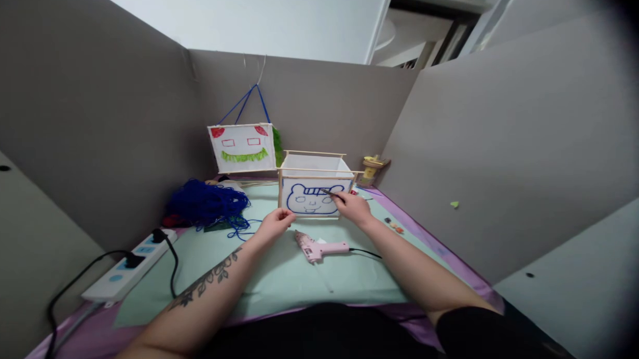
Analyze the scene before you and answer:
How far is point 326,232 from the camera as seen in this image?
0.482 metres

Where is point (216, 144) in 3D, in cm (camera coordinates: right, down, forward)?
(-32.1, -14.6, 46.7)

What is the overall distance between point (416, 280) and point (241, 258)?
313 mm

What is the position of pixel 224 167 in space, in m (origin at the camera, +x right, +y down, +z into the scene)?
(-0.314, -0.053, 0.499)

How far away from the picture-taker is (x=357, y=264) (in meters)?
0.396

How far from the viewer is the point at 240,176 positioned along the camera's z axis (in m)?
0.752

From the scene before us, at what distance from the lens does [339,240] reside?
46.3 centimetres

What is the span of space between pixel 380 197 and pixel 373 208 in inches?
4.87

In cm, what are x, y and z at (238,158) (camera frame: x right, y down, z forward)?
(-26.4, -9.0, 49.9)

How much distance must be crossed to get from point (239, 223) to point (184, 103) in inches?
22.46

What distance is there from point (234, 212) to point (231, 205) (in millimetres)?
45

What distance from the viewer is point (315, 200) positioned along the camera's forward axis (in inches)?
18.85

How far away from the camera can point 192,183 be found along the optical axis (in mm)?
432

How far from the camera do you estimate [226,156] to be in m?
0.485

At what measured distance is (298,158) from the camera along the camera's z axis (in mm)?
594

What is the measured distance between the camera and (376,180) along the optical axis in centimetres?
82.2
